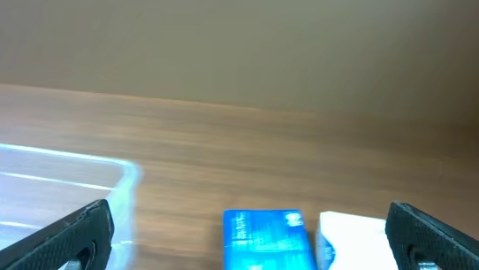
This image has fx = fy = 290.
How far should you strafe to line up with the container at (39, 182)?
A: left 28.1 centimetres B: right 28.1 centimetres
A

How far ahead of the fingertips is the container at (39, 182), measured along the gripper's pointing direction?
A: 70.4 centimetres B: 21.9 centimetres C: 12.2 centimetres D: 39.3 centimetres
B

